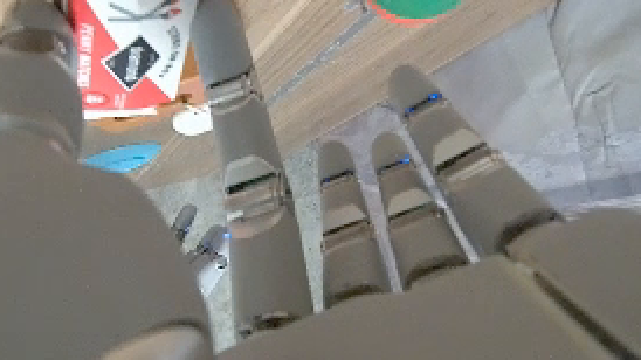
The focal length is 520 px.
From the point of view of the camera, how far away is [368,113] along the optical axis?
0.82m

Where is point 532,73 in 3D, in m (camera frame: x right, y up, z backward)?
(0.228, 0.108, -0.589)

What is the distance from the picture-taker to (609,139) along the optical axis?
1.761 ft

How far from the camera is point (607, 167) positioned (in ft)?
1.79

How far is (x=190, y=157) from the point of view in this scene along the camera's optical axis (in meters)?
0.72

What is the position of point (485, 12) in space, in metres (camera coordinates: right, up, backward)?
(0.152, 0.145, -0.501)

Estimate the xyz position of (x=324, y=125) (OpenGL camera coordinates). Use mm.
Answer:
(2, 81, -834)

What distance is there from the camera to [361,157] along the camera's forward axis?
0.86 meters

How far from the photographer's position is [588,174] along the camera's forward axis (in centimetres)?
56.1

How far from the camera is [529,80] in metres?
0.59

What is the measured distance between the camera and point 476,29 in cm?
54.9

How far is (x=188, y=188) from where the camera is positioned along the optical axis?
949 millimetres
